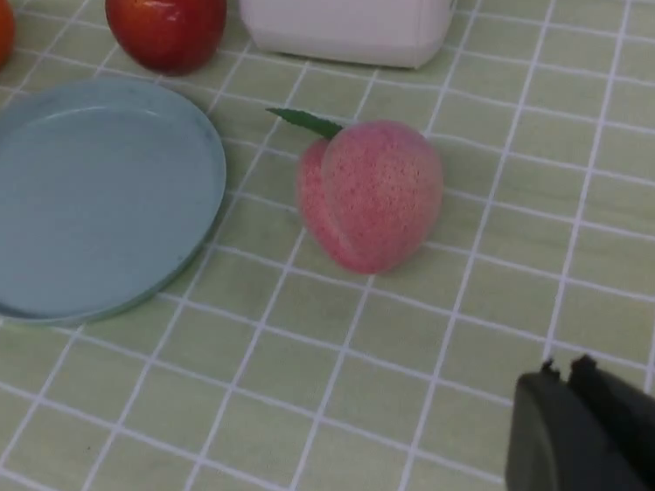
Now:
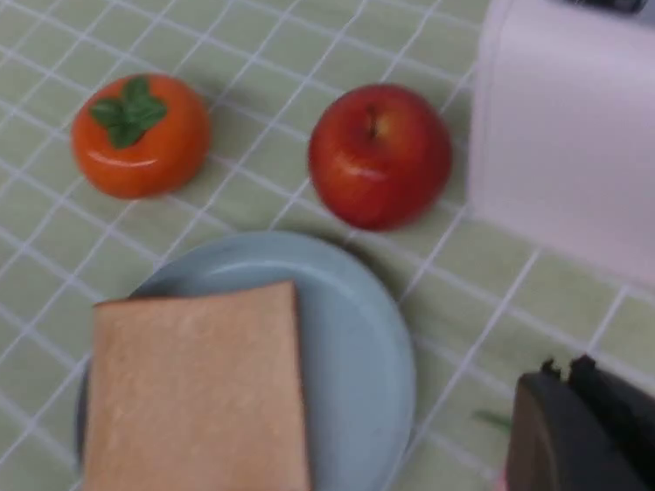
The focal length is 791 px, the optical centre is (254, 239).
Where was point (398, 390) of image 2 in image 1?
[211, 170]
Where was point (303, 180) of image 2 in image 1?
[107, 53]
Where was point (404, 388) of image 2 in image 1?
[216, 165]
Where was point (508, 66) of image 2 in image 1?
out of view
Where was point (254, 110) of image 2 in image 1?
[54, 14]
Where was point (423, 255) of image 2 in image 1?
[217, 87]
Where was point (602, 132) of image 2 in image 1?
out of view
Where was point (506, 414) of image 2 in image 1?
[299, 172]
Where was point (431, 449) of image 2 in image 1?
[245, 208]
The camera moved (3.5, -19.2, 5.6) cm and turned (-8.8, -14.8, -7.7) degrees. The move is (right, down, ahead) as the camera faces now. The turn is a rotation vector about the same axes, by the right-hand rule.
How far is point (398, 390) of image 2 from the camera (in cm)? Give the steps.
In image 1: (211, 170)
Lens distortion: small
Corrected for the turn = (211, 170) rotated by (8.8, 14.8, 7.7) degrees = (438, 50)
Shift in y = 50 - 390 = -340 px
Pixels from centre = 50 - 239 = -189 px
Depth = (focal length * move down - pixels from centre * move ahead) / shift = (791 * (-19.2) - (-189) * 5.6) / (-340) = (-15187.2 - (-1058.4)) / (-340) = -14128.8 / (-340) = 41.6 cm
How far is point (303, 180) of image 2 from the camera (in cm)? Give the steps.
In image 1: (107, 53)
Lens distortion: small
Corrected for the turn = (107, 53) rotated by (8.8, 14.8, 7.7) degrees = (346, -84)
Shift in y = -84 - 180 = -264 px
Pixels from centre = -84 - 239 = -323 px
Depth = (focal length * move down - pixels from centre * move ahead) / shift = (791 * (-19.2) - (-323) * 5.6) / (-264) = (-15187.2 - (-1808.8)) / (-264) = -13378.4 / (-264) = 50.7 cm
